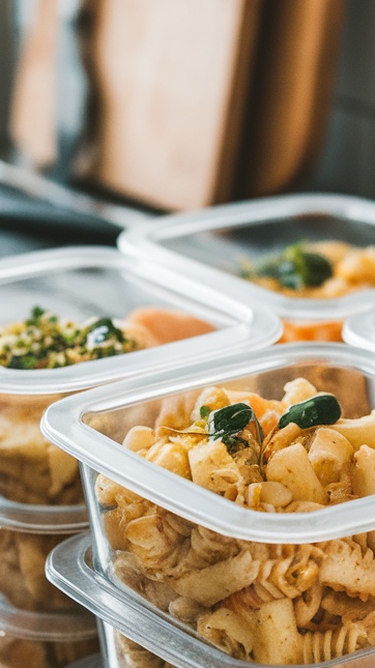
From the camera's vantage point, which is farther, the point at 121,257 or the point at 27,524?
the point at 121,257

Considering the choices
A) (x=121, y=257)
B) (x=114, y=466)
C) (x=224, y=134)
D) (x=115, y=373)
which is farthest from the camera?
(x=224, y=134)

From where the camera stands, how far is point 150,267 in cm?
88

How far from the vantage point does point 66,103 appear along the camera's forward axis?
1481 millimetres

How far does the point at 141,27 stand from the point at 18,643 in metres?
0.79

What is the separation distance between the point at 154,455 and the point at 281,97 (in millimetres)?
778

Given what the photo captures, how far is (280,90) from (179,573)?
0.82m

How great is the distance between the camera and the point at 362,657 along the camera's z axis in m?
0.57

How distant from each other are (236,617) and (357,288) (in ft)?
1.19

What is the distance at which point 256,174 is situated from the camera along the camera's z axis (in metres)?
1.37

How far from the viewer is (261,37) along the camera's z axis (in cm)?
135

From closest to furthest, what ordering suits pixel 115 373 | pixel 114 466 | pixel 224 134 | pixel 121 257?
pixel 114 466 → pixel 115 373 → pixel 121 257 → pixel 224 134

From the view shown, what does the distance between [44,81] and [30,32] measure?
6 cm

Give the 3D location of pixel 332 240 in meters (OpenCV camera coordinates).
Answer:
(0.10, -0.07, 1.03)

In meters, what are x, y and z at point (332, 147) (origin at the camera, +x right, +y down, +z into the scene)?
(0.14, -0.18, 1.46)

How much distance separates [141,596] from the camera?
625 millimetres

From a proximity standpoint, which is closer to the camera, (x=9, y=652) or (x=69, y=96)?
(x=9, y=652)

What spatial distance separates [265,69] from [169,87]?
94 mm

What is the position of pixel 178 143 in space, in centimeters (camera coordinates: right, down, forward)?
(-1, -18, 139)

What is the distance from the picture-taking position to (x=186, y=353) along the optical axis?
742 mm

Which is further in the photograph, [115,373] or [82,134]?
[82,134]

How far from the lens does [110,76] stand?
146 cm

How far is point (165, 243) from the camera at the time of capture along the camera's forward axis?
978 millimetres
